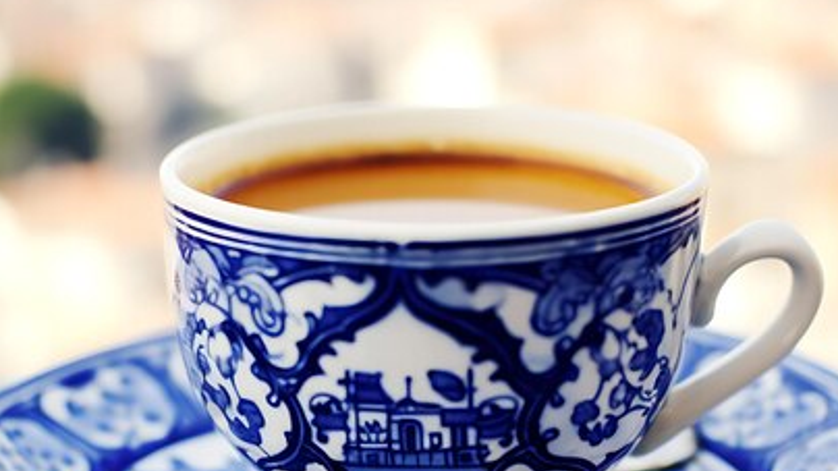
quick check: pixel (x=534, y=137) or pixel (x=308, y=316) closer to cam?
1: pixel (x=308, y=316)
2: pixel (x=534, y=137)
1: pixel (x=308, y=316)
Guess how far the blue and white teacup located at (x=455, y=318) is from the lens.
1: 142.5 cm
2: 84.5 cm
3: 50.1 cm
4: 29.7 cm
4: 29.7 cm
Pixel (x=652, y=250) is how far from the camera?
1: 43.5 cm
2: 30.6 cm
2: 30.6 cm
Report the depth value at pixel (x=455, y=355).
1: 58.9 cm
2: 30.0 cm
2: 30.0 cm
